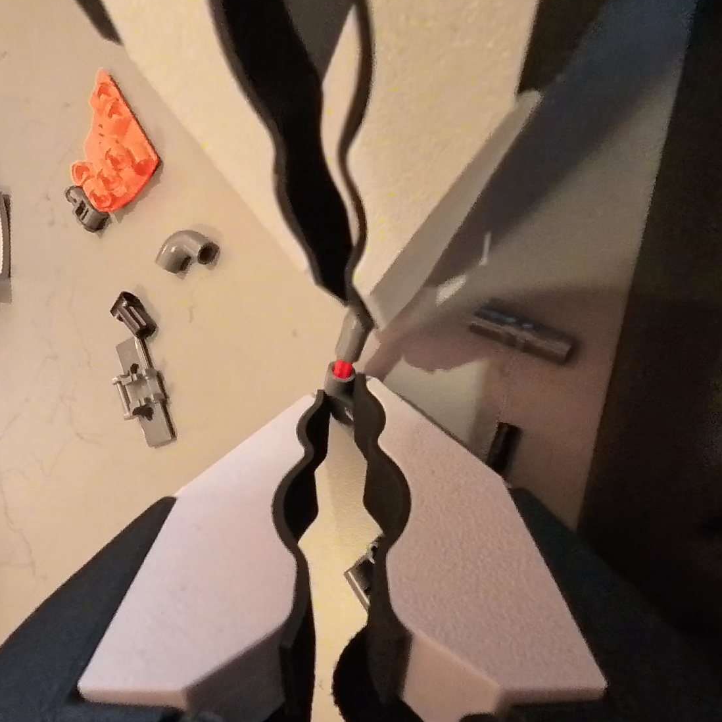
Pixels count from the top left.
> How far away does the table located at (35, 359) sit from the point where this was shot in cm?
21.1
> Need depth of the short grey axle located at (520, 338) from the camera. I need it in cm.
13.2
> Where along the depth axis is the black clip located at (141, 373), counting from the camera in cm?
17.9
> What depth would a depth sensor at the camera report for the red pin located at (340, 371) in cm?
14.3
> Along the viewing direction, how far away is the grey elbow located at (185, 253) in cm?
17.4
